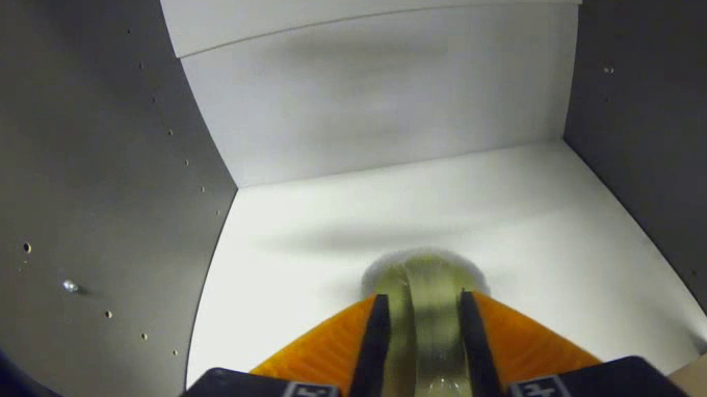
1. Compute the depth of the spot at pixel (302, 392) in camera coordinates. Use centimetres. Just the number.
7
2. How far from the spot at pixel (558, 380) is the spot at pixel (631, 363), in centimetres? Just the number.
2
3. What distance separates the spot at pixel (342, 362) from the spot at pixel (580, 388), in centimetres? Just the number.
6
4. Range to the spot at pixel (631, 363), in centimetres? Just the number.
5
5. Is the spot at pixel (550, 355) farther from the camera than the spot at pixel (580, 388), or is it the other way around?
spot at pixel (550, 355)
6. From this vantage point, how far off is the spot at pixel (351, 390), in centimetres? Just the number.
8
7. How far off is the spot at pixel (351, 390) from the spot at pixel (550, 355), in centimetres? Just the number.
6
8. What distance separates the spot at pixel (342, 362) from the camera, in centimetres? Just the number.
9
